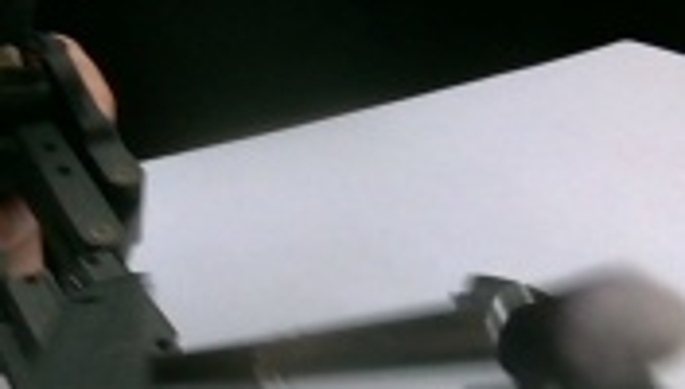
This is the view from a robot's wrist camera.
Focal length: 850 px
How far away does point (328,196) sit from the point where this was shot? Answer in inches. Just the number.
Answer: 18
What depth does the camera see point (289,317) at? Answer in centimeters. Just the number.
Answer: 35
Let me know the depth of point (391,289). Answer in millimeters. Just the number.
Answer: 366
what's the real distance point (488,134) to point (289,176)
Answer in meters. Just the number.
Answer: 0.12
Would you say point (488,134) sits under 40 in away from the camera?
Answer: Yes
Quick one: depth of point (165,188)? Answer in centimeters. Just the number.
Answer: 49
